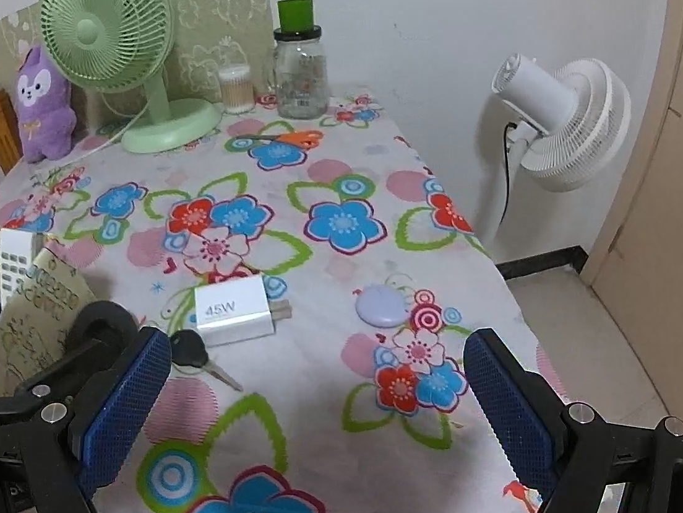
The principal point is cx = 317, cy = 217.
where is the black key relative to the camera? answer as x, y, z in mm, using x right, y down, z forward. (-91, 96, 265)
